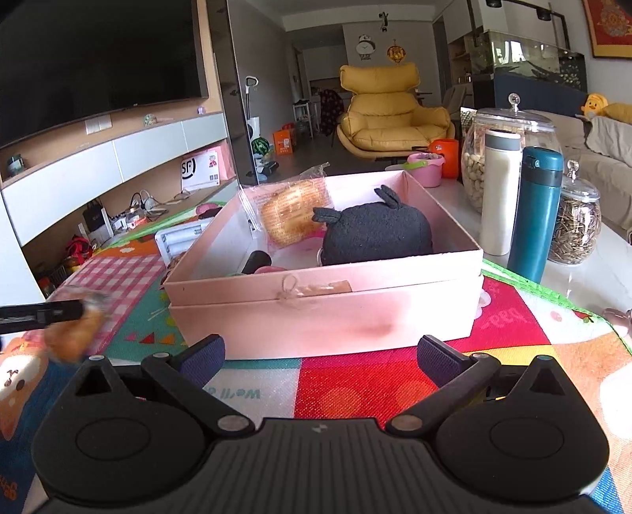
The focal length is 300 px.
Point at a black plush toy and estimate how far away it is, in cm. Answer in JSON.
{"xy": [375, 233], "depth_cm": 19.5}
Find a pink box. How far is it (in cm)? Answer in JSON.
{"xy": [324, 315], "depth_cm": 16.8}
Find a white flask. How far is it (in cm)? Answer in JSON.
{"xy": [501, 190], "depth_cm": 41.1}
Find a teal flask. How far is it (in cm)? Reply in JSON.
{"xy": [535, 212], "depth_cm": 30.9}
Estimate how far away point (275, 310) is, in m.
0.167
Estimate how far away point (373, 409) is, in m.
0.148
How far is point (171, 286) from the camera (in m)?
0.162
